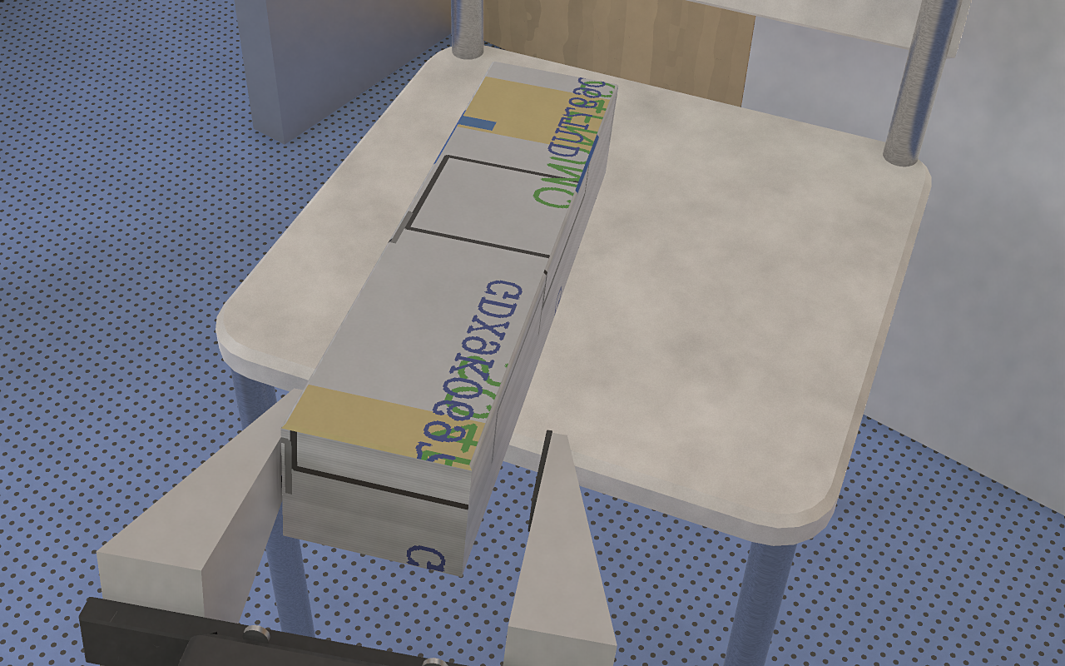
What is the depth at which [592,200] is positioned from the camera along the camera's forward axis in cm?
42.7

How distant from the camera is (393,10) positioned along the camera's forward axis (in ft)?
6.194

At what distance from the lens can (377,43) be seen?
189.0 cm

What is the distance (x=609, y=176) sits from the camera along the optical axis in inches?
41.19

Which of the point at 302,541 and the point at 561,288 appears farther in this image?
the point at 302,541

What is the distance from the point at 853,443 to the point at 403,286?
58.7 cm

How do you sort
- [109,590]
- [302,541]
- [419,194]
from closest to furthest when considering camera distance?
[109,590]
[419,194]
[302,541]

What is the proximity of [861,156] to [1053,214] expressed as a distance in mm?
244

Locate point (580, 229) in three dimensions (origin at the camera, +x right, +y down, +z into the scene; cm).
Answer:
(1.5, -3.2, 40.6)

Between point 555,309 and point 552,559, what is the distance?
128 millimetres

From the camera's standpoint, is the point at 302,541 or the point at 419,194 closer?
the point at 419,194

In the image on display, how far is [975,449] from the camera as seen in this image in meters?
1.417

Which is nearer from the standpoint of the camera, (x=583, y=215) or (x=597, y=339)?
(x=583, y=215)

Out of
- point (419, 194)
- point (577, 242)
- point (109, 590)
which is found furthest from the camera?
point (577, 242)

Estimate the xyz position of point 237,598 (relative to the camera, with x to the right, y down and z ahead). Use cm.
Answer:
(-6.2, 5.5, 27.9)

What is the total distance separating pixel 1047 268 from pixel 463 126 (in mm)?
974

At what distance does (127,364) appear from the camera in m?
1.524

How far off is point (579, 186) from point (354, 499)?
0.128 metres

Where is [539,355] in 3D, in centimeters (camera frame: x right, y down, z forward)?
(0.2, 0.6, 36.6)

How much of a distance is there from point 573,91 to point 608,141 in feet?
0.077

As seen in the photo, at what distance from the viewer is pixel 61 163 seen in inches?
70.28

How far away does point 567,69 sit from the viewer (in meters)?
1.151

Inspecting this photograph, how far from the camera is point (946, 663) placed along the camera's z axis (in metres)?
1.269
